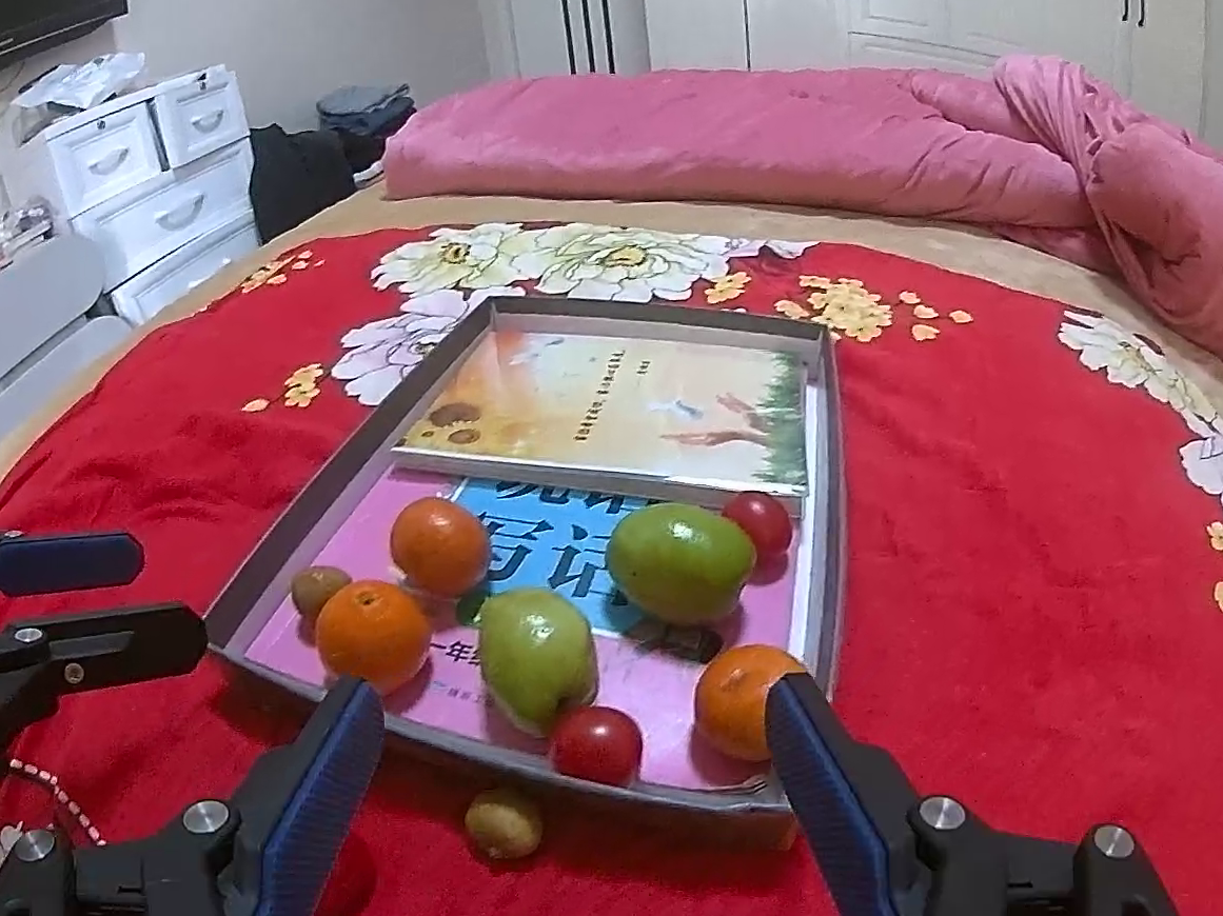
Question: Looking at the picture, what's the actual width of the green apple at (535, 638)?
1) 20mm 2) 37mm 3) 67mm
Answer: 2

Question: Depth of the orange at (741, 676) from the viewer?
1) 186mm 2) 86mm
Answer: 1

